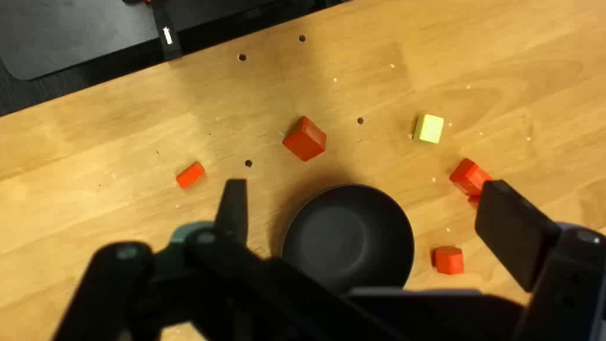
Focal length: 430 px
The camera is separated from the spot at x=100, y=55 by 0.506 meters.
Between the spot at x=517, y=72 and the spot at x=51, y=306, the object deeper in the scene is the spot at x=517, y=72.
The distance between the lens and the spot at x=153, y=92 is 0.507 meters.
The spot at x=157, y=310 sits 0.111 meters from the camera.
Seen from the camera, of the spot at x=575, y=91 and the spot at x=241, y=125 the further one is the spot at x=575, y=91.
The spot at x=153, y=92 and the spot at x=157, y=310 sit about 0.440 meters from each other.
